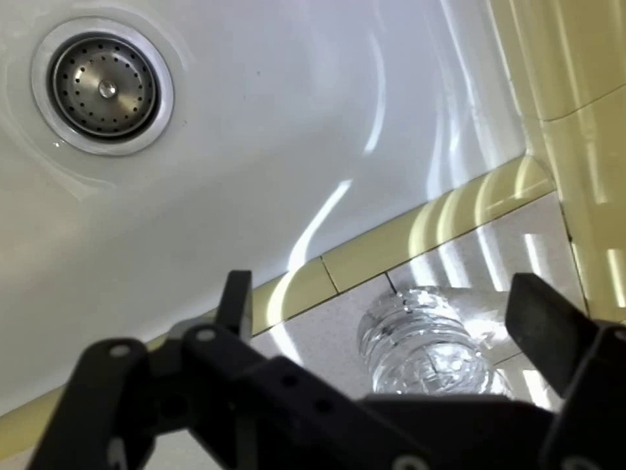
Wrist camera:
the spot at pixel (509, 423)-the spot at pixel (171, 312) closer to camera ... spot at pixel (509, 423)
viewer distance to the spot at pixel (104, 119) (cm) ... 40.8
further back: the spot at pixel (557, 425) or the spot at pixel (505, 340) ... spot at pixel (505, 340)
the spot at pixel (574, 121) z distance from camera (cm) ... 25.5
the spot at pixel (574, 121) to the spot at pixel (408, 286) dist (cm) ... 12.6
